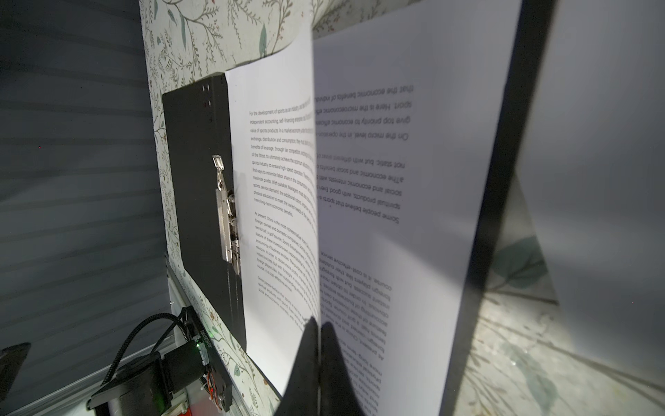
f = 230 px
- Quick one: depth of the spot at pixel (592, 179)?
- Approximately 7.1 cm.
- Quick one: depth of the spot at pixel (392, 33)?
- Approximately 10.6 cm.
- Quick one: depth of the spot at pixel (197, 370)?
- Approximately 41.1 cm.
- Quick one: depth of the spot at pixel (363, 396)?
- Approximately 15.6 cm.
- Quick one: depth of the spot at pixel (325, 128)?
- Approximately 14.3 cm.
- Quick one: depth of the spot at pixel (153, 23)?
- Approximately 37.0 cm.
